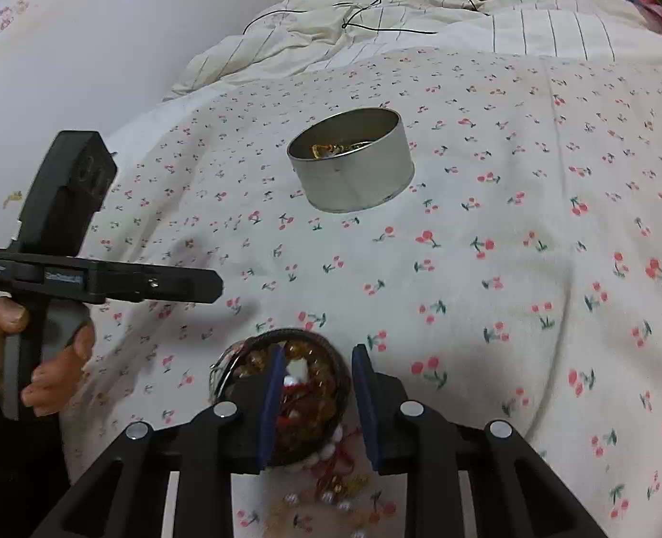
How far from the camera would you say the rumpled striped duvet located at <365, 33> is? about 21 inches
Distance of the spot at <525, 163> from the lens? about 7 inches
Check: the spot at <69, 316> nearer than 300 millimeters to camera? yes
